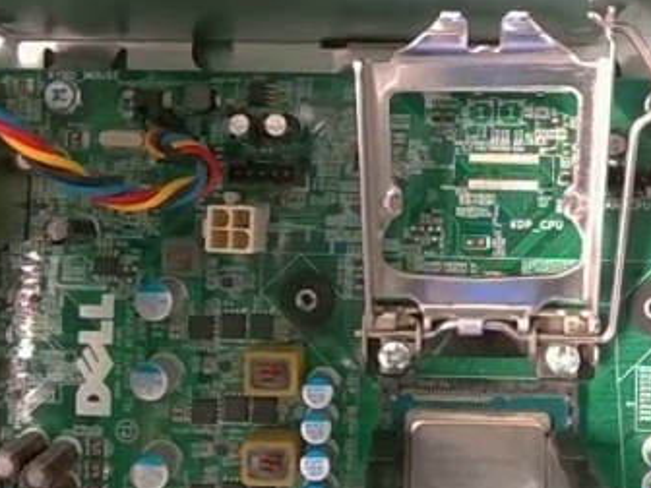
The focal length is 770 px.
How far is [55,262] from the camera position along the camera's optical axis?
0.582ft

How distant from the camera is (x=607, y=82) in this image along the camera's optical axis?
0.131m

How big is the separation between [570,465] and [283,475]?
5.9cm

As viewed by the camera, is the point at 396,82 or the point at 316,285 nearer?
the point at 396,82

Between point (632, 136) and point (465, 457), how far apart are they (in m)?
0.073

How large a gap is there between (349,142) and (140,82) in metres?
0.048

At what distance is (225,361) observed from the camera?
17.2cm

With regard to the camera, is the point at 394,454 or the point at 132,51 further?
the point at 132,51

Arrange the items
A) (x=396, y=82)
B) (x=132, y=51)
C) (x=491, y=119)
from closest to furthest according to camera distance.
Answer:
(x=396, y=82), (x=491, y=119), (x=132, y=51)

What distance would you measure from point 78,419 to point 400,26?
0.110 metres

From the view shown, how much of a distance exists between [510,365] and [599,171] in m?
0.048

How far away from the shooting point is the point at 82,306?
177mm

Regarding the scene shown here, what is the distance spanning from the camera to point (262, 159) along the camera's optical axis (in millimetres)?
167

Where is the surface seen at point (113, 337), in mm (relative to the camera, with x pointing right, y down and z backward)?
(-45, 20, -176)

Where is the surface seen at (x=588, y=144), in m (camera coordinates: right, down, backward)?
(0.050, -0.019, -0.140)

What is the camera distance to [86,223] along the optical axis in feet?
0.572

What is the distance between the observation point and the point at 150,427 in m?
0.176

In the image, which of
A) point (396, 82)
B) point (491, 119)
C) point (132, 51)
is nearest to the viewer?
point (396, 82)

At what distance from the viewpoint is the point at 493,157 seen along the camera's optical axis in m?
0.162

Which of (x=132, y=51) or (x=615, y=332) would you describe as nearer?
(x=615, y=332)

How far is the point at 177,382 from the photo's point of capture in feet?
0.570

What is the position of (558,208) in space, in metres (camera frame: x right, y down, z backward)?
(0.050, -0.008, -0.160)

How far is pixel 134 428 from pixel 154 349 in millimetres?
18
